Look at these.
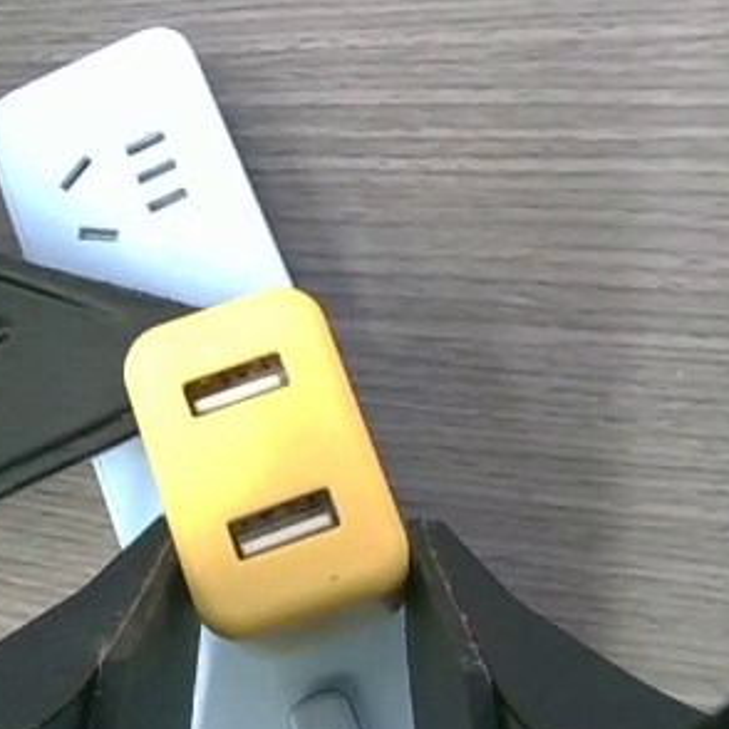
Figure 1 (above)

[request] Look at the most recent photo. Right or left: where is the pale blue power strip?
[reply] left
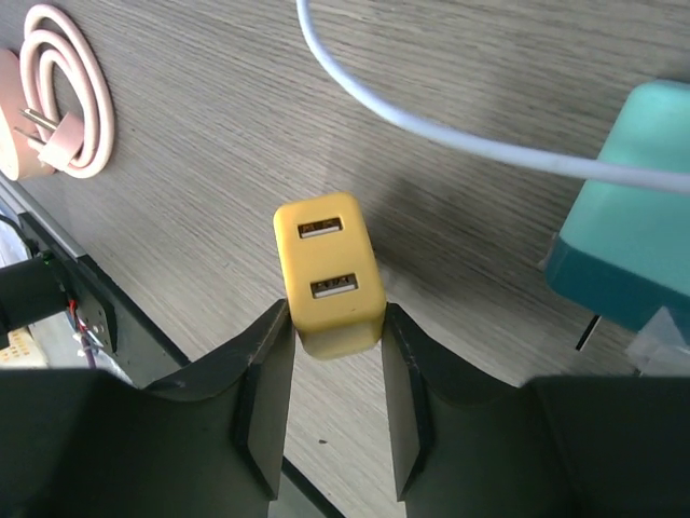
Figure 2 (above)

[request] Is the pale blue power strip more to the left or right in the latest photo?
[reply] right
